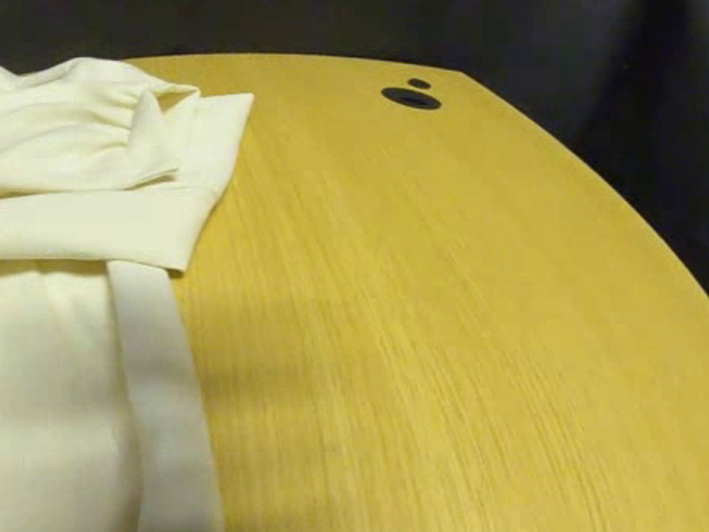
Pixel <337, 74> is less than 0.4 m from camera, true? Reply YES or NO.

NO

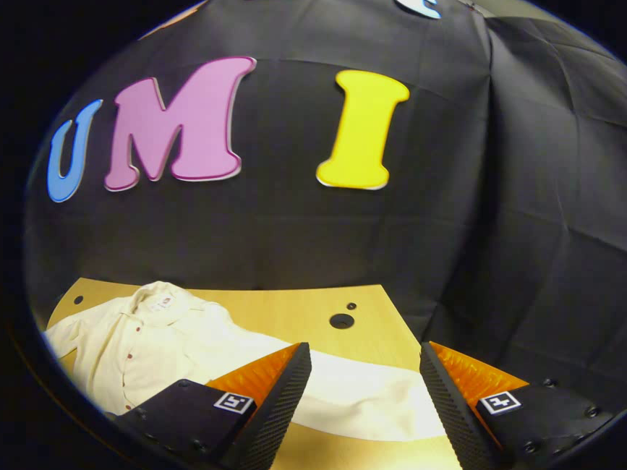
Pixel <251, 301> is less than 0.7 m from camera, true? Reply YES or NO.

YES

